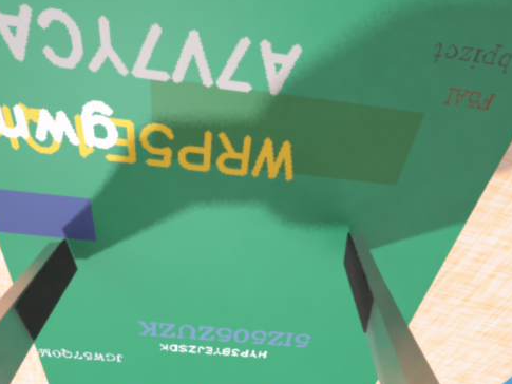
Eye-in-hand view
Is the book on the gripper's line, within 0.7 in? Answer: no
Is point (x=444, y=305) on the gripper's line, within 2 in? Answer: no
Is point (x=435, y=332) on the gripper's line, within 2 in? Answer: no
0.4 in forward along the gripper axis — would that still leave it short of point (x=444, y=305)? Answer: yes
